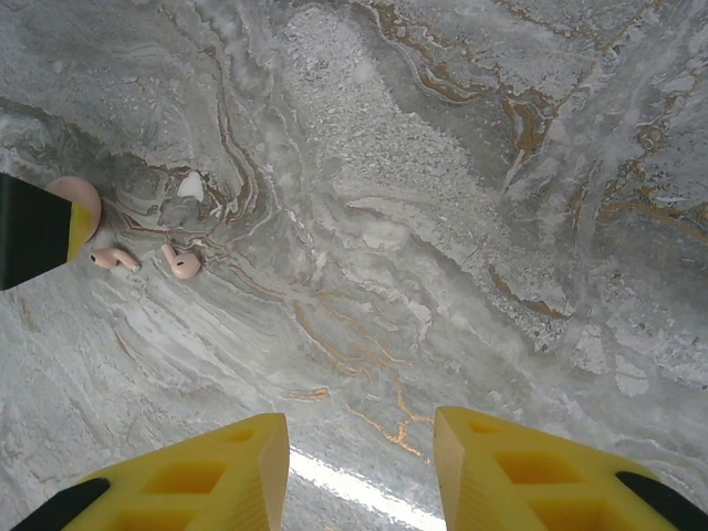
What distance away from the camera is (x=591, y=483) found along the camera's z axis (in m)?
0.060

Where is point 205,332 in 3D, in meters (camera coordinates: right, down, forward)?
(-0.089, 0.040, 0.255)

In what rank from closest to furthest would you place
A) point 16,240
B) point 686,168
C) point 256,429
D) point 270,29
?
point 256,429
point 686,168
point 16,240
point 270,29

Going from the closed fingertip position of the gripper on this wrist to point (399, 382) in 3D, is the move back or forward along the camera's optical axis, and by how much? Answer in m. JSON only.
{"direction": "forward", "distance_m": 0.114}

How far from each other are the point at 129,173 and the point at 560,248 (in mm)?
271

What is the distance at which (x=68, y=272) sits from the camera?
304mm

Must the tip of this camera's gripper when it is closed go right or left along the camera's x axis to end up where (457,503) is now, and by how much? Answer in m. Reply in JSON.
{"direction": "right", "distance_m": 0.017}

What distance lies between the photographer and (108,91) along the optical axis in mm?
310

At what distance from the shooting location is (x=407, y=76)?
0.226 meters

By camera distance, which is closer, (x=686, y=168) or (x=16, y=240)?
(x=686, y=168)

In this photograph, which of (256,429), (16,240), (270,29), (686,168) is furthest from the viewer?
(270,29)

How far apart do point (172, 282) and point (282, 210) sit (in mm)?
87

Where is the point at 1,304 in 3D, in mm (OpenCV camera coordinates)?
(-271, 30, 327)

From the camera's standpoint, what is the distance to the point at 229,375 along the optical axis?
24.5 centimetres

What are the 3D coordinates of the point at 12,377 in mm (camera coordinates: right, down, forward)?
(-252, 83, 314)

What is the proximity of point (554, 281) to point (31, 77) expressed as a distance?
414 mm

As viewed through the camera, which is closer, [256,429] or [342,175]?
[256,429]

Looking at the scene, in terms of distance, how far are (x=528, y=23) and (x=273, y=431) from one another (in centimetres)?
21.6

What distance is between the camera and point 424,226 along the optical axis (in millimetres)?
214

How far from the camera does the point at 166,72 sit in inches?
11.45

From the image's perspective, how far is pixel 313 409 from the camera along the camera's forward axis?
224 millimetres

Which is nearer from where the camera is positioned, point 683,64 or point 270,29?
point 683,64

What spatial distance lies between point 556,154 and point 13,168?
39.2cm

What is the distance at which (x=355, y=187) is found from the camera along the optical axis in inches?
9.05

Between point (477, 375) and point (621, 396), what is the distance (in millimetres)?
57

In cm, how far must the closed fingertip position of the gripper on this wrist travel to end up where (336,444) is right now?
13.5

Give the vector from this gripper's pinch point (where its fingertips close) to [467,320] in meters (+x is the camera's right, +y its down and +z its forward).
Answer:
(0.051, -0.010, 0.107)
